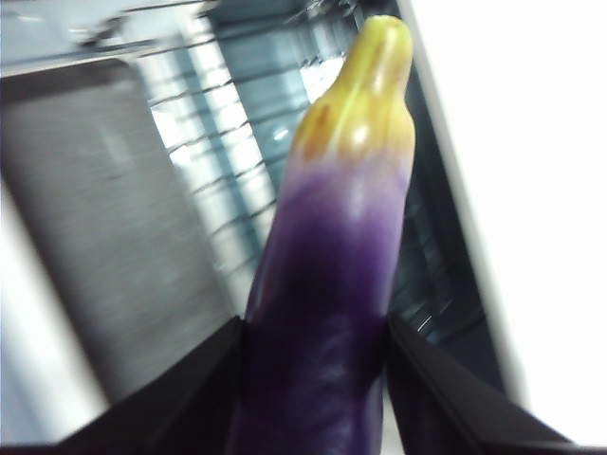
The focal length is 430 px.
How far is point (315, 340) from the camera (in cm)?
10.1
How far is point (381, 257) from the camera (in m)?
0.106
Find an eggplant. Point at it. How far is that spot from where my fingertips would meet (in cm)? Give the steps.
Where the fingertips would meet: pixel (314, 328), depth ≈ 12.3 cm
Eggplant: pixel (317, 307), depth ≈ 10.1 cm
Ahead = object depth - fingertip depth = 10.1 - 12.3 = -2.2 cm
Right of the fingertips ≈ 0.0 cm
Down from the fingertips ≈ -1.0 cm
Straight-line distance = √(ahead² + right² + down²) = √((-2.2)² + 0.0² + (-1.0)²) = 2.4 cm
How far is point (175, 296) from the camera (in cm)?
28.6
